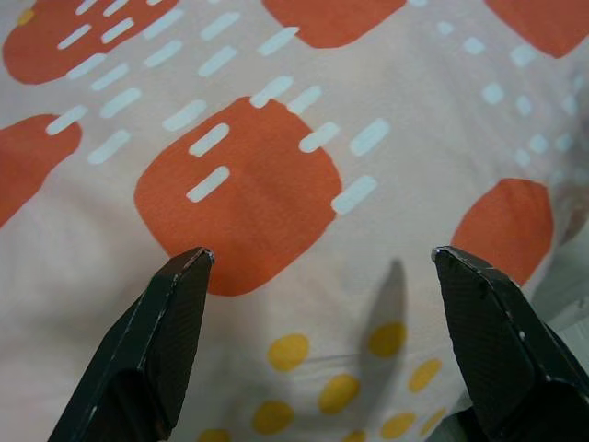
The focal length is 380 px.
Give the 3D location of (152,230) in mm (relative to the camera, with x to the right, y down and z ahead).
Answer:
(-51, 3, 130)

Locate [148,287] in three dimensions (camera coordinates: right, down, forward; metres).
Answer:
(-0.033, 0.015, 0.081)

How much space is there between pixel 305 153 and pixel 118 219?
0.231 ft

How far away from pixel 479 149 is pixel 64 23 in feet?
0.61

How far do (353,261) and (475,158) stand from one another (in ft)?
0.21

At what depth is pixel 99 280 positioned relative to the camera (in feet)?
0.43

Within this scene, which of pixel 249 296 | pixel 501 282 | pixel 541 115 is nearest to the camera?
pixel 501 282

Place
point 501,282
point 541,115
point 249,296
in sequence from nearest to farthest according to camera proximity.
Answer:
point 501,282 → point 249,296 → point 541,115

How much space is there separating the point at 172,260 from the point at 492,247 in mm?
118

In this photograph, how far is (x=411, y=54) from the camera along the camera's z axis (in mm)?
144

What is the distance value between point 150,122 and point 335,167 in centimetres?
7.1

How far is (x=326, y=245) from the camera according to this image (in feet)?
0.42

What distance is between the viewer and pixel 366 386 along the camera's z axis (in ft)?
0.44

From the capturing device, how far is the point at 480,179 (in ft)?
0.47

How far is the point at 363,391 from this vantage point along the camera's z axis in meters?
0.13

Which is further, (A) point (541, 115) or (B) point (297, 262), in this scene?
(A) point (541, 115)

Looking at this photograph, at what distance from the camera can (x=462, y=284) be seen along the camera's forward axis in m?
0.09

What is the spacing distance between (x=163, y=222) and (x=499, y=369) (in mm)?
108

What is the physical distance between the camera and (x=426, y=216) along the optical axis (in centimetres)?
13.6

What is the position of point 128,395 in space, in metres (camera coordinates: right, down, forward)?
(-0.030, 0.031, 0.066)

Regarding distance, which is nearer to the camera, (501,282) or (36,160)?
(501,282)

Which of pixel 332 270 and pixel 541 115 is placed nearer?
pixel 332 270

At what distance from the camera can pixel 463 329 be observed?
9.0cm
